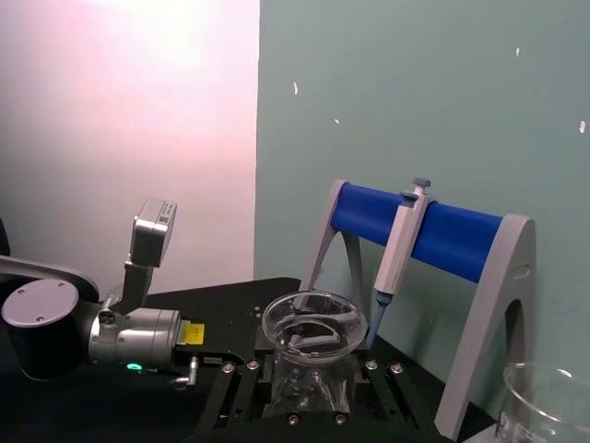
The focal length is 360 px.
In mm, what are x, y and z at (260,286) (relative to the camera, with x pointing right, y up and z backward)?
(-72, -145, -815)

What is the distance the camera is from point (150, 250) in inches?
10.71

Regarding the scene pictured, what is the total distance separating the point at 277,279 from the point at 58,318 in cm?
58.4

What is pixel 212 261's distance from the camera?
1.086 m

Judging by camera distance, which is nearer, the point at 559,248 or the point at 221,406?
the point at 221,406

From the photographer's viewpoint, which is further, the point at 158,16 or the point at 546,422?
the point at 158,16

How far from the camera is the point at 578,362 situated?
14.70 inches

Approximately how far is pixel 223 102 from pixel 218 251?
42.5cm

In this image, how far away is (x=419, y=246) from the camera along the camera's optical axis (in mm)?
416

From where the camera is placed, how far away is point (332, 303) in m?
0.165

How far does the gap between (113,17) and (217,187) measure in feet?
1.559

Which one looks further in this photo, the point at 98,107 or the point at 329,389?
the point at 98,107

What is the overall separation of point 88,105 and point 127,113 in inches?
3.40

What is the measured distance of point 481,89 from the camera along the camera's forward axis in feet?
1.459

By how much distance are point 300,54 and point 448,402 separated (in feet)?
2.406

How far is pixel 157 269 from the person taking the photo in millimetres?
1028

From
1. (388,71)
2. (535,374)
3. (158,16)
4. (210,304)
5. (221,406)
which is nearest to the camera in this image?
(221,406)

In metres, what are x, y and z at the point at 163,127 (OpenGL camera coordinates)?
(-0.336, 0.245, -0.942)

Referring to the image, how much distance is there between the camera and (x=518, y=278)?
33.8 centimetres

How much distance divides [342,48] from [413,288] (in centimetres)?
45.8

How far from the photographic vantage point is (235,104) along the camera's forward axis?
0.999 m

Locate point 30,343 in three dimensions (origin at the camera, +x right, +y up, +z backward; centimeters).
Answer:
(-22.4, -10.4, -30.8)

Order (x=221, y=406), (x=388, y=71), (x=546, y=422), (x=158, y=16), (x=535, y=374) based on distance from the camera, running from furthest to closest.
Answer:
(x=158, y=16) > (x=388, y=71) > (x=535, y=374) > (x=546, y=422) > (x=221, y=406)
